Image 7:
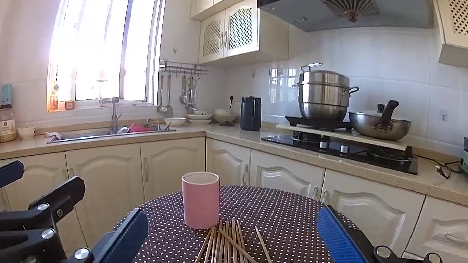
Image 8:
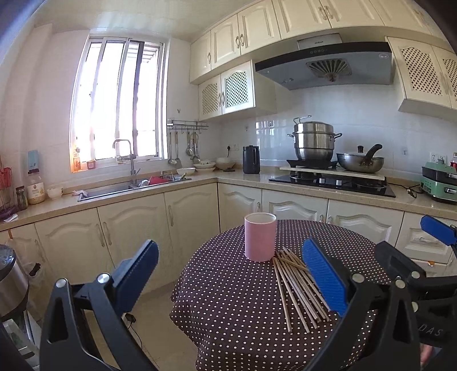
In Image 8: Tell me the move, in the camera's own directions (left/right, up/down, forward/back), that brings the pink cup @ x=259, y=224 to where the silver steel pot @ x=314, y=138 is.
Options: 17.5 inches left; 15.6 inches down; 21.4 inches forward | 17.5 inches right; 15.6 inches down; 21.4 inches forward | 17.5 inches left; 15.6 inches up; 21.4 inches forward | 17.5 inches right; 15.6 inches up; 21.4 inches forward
17.5 inches right; 15.6 inches up; 21.4 inches forward
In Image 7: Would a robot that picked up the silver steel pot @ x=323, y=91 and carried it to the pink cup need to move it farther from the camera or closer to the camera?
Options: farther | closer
closer
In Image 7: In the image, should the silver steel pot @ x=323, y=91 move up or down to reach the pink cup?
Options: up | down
down
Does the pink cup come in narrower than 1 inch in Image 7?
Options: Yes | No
No
